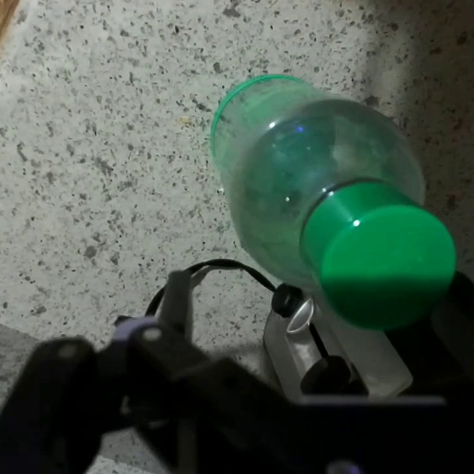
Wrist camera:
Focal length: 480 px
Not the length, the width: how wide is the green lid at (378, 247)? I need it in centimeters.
4.7 centimeters
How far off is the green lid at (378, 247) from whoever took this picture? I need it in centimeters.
14.0 centimeters
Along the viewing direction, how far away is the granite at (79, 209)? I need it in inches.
15.3 inches
